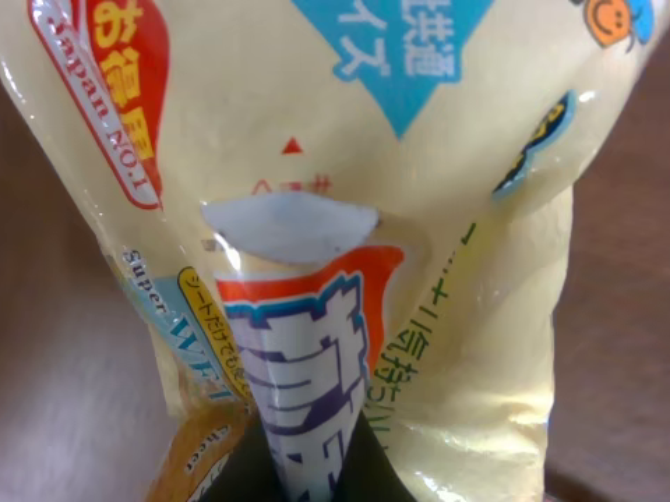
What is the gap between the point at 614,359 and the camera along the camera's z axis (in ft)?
0.652

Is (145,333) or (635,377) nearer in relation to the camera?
(635,377)

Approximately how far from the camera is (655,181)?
7.85 inches

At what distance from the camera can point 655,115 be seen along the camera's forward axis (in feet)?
0.658

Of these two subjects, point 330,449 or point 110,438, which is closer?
point 330,449

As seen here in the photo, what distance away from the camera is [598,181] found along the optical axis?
0.669ft

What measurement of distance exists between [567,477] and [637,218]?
0.115 m

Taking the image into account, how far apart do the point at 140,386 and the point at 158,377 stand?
0.51 inches

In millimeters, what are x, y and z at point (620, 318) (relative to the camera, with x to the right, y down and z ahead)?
(121, 29, 199)

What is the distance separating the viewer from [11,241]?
26.6 centimetres

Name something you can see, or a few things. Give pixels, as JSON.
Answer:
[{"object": "packet", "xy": [325, 154]}]

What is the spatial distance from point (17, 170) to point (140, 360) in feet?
0.477

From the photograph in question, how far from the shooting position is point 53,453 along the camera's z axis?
9.91 inches

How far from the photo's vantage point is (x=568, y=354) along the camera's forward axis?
0.202 meters

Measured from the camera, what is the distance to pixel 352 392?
2.49 inches

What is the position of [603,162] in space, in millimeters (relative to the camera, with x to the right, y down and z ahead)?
(117, -39, 204)

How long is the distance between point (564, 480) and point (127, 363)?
0.728ft

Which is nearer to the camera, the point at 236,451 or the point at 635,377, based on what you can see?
the point at 236,451
